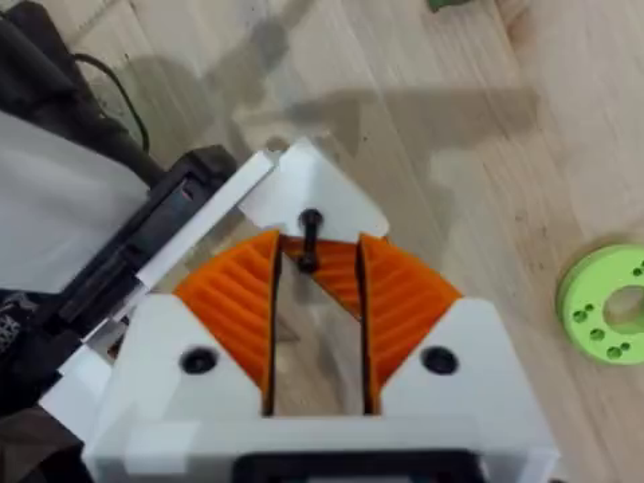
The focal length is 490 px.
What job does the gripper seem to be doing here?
It seems to be handling a small black screw-like part above a wooden table.
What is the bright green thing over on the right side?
A round disc with holes in it
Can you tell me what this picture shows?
A white gripper with orange ribbed fingers is seen from above over a light wooden surface, with a green part to the right and dark equipment to the left.
quick check: the spot at pixel (10, 57) or the spot at pixel (74, 42) closer to cam?
The spot at pixel (10, 57)
What is the distance between the camera and the screw at (310, 224) in centimetres?
19.7cm
